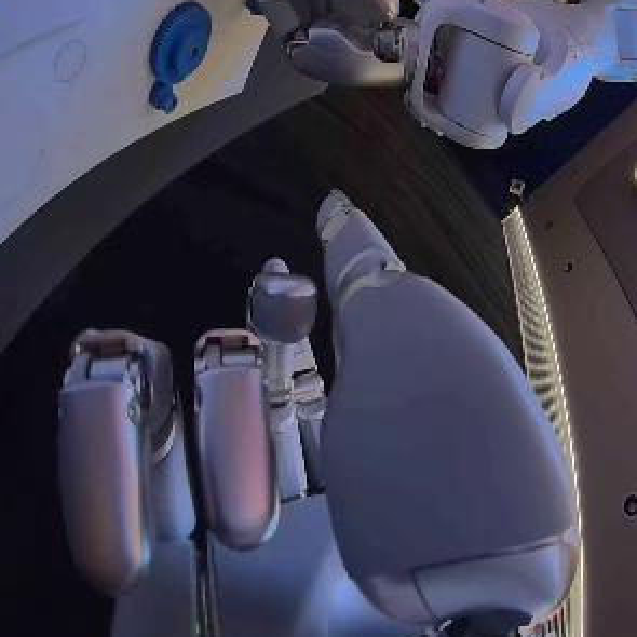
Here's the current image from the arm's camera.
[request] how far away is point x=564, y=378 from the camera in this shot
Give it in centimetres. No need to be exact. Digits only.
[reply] 135
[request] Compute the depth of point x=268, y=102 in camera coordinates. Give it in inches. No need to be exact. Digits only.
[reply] 19
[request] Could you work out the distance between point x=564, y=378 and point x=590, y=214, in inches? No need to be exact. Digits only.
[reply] 51
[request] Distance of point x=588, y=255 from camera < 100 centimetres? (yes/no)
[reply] No
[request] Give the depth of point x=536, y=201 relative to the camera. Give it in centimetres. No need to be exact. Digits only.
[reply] 237
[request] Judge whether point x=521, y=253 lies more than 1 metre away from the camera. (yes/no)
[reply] Yes
